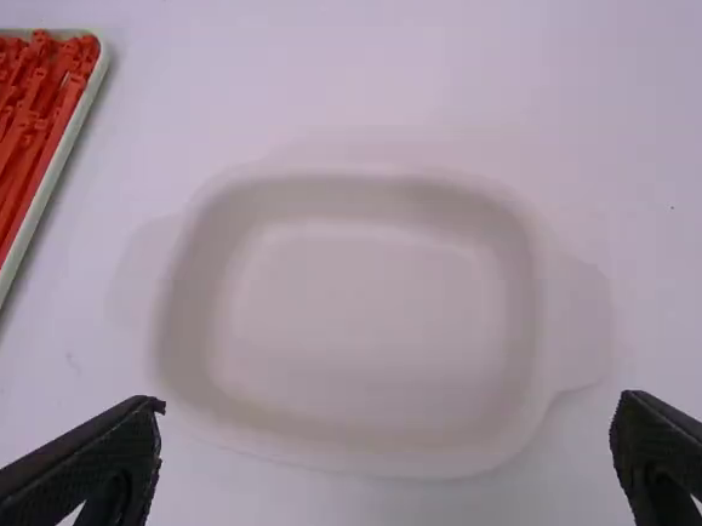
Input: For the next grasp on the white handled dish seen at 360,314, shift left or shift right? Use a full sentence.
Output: The white handled dish seen at 360,314 is positioned to the gripper's left.
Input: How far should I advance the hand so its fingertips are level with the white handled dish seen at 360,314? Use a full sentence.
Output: The white handled dish seen at 360,314 lies ahead of the gripper tips, along the gripper axis, by 14.6 centimetres.
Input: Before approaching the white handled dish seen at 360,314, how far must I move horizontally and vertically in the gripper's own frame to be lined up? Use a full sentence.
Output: To center the white handled dish seen at 360,314 on the tool axis, the gripper moves 1.5 centimetres to the left and 7.3 centimetres down.
